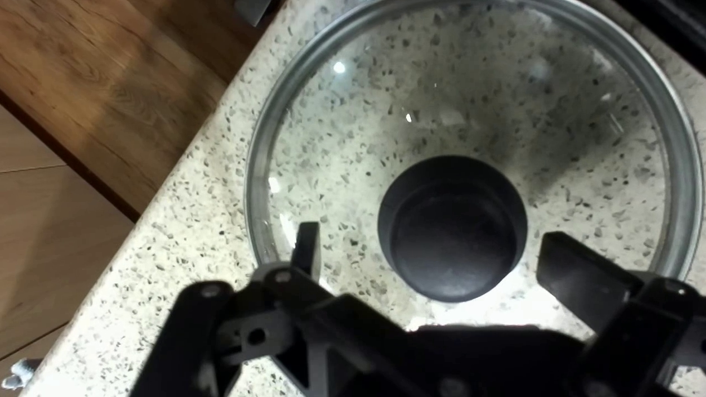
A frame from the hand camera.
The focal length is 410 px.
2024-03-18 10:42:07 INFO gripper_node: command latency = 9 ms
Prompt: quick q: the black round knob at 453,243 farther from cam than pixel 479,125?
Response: no

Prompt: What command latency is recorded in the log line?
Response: The recorded command latency is 9 ms.

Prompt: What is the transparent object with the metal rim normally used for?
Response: It is normally used to cover a pot or pan during cooking.

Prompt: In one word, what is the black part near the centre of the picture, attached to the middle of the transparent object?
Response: Knob

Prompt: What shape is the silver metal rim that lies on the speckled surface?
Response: The silver metal rim is circular.

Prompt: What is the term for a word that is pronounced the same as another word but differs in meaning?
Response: A homophone

